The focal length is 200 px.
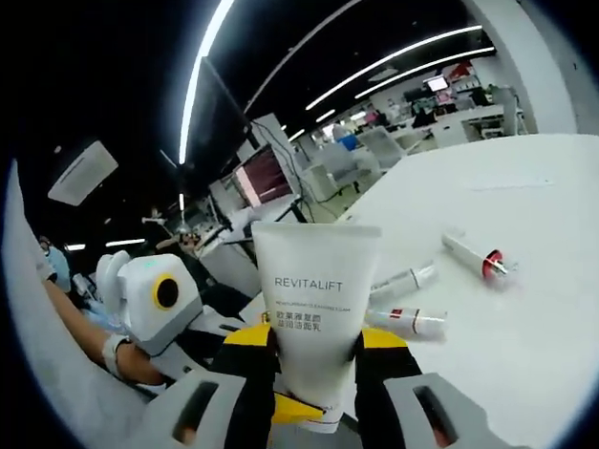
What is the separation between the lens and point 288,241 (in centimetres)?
8.4

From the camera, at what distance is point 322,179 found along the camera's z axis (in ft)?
11.479

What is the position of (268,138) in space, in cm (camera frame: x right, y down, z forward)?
(-75.5, -208.1, 453.3)

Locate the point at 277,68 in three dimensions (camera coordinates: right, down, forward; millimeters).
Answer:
(-406, -2540, 2556)

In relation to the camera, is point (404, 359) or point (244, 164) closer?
point (404, 359)

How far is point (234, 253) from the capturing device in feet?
5.719

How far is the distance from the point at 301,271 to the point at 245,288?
1855mm

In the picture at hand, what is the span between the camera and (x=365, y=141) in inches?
74.41

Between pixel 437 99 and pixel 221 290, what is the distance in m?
5.445

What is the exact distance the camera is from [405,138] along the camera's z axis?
2047 mm

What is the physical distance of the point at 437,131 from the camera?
166.7 centimetres

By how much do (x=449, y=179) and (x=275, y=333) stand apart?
68.5 cm

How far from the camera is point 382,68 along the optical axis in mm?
4037

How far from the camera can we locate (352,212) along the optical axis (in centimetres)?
70.3

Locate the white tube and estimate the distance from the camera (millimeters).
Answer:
(316, 310), 81 millimeters

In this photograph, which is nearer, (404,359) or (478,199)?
(404,359)

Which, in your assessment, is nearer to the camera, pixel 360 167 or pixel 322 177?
pixel 360 167

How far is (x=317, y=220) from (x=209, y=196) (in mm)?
1960
